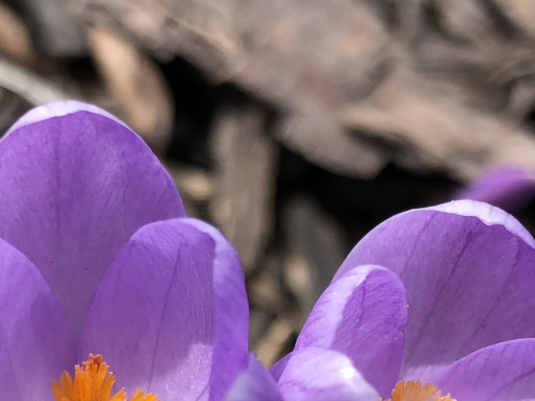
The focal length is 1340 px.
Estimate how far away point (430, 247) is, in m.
0.13
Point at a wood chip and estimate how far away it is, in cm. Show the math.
Position in the image: (243, 180)
Opposite edges: (239, 105), (248, 272)
Size in the image = √((248 - 239)² + (272 - 105)²) = 167 px
True size ≈ 2.5 cm
Distance from the camera = focal length × true size / size in the image = 1340 × 2.5 / 167 = 20.1 cm
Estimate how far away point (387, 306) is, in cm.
12.5
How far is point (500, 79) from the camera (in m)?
0.22
